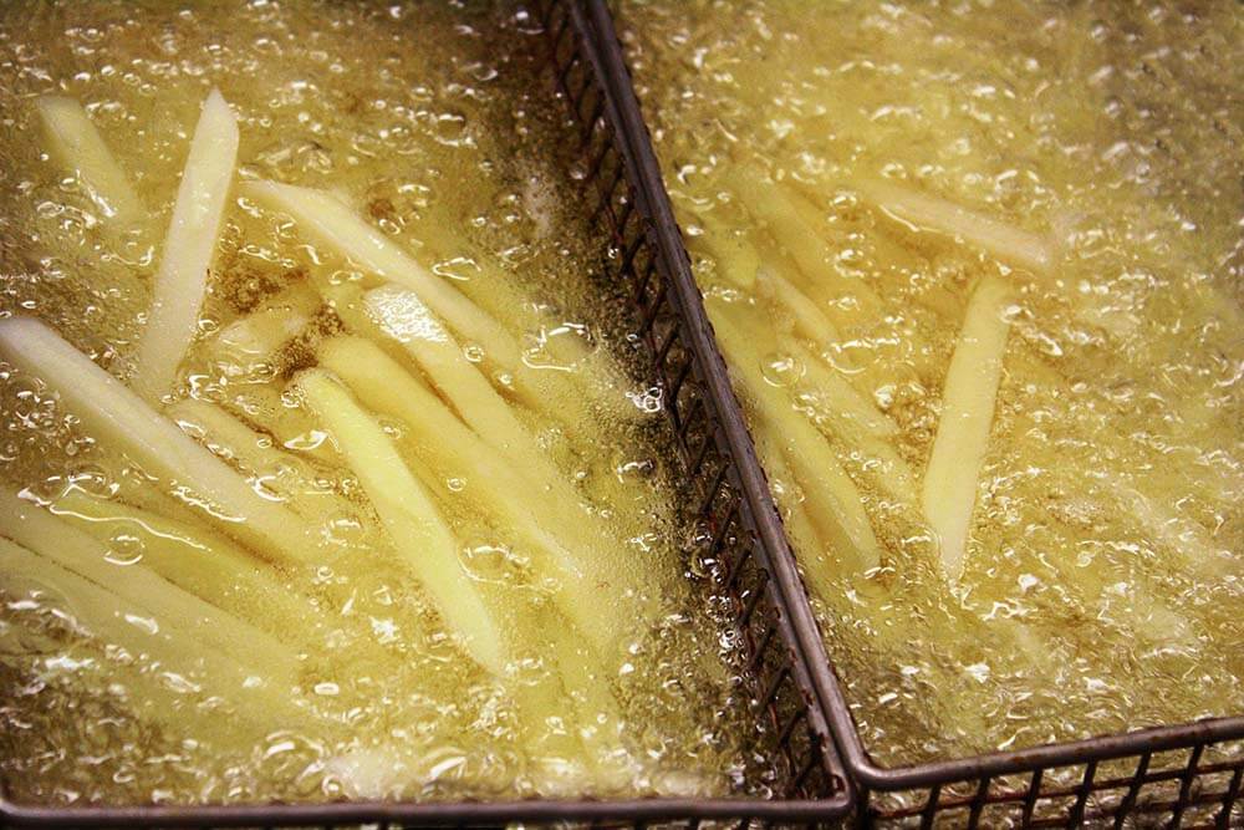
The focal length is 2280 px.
How far would I have to move to get from point (769, 152) to the french fry seen at (499, 489) in a straight line?
5.6 in
the depth at the thin potato slice seen at (188, 249)?
21.5 in
Which is closer to where the photo was taken from, point (575, 67) or the french fry seen at (499, 489)?
The french fry seen at (499, 489)
Is point (972, 592) further away from the camera than point (776, 93)? (Y/N)
N
How far apart, point to point, are point (575, 67) and the thin potato slice seen at (188, 249)?
5.0 in
